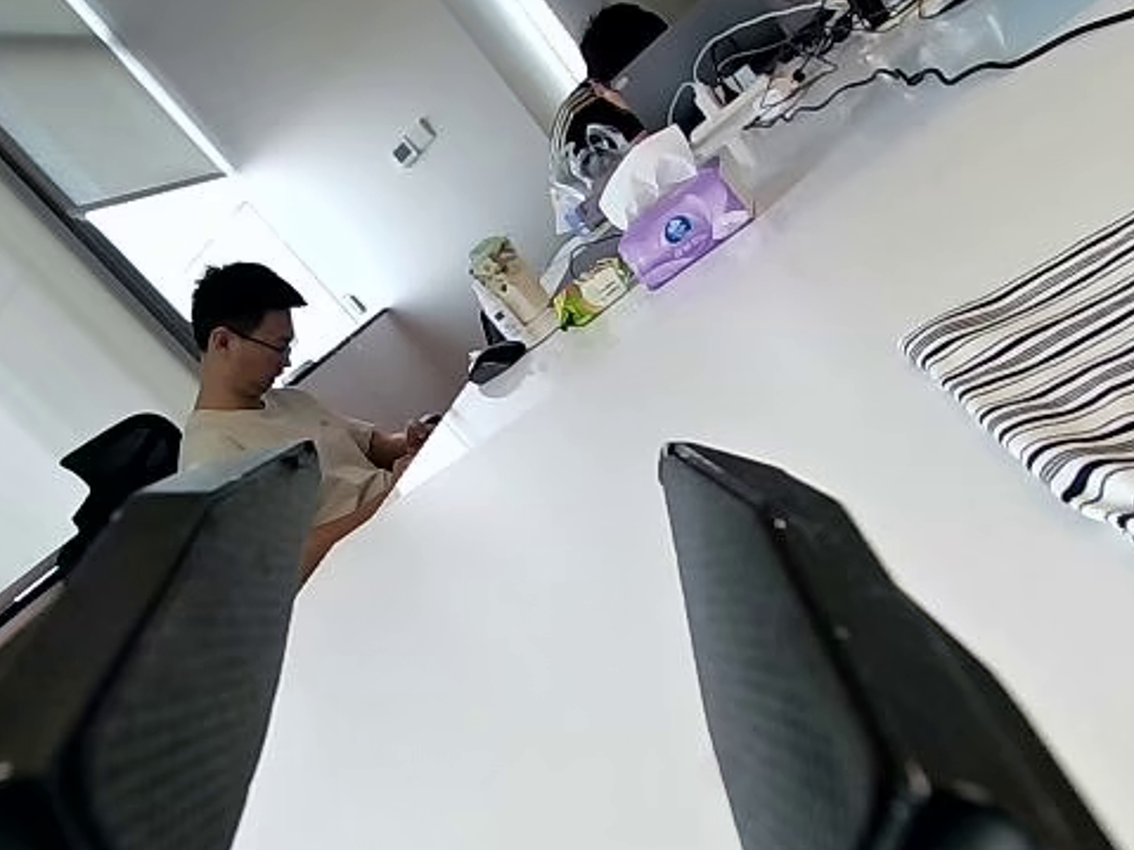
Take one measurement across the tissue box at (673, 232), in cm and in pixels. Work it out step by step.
Real size ≈ 12.2 cm
Opposite edges: (631, 265), (731, 189)
Apparent size = √((731 − 631)² + (265 − 189)²) = 126 px
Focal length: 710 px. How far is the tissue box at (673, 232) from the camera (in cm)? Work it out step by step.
Distance from the camera = focal length × real size / apparent size = 710 × 12.2 / 126 = 68.7 cm
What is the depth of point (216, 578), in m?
0.071
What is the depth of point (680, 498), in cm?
9.6
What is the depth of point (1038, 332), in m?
0.265
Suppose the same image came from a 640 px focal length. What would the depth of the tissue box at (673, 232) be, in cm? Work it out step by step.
Distance from the camera = focal length × real size / apparent size = 640 × 12.2 / 126 = 62.0 cm
